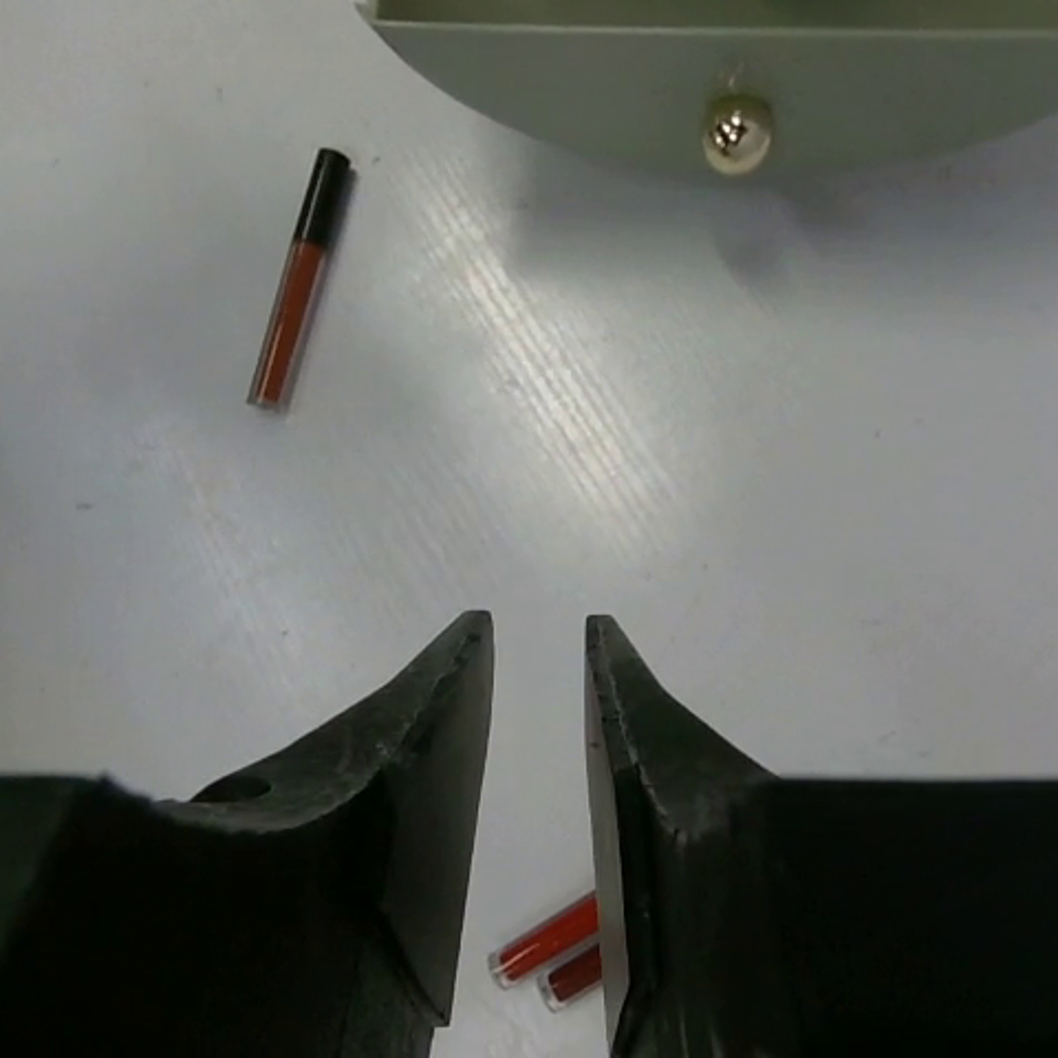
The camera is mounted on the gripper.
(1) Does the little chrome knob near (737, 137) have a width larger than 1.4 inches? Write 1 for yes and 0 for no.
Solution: 0
